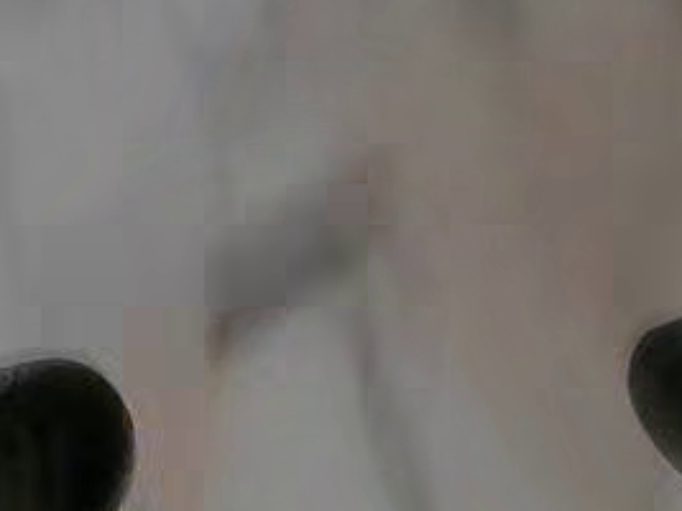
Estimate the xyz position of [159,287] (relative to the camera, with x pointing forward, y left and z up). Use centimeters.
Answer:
(86.5, 15.3, -2.8)

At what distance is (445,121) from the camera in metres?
0.920

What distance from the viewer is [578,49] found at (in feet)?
3.096

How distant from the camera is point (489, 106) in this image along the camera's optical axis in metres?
0.925

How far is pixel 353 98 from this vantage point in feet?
3.051

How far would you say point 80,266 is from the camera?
0.871m

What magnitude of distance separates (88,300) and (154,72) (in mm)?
222

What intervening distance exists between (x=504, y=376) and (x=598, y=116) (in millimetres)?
249

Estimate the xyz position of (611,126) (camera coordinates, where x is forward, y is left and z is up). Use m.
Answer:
(0.917, -0.233, 0.109)

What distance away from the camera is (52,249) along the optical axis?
877 millimetres

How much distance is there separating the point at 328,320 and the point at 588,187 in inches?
9.84

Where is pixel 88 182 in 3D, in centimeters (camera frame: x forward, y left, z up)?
(90.1, 22.1, 6.2)

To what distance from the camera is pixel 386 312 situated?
2.818 ft

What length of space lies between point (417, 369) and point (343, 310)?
7.8cm

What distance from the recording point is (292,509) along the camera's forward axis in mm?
804

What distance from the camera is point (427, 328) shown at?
855 mm
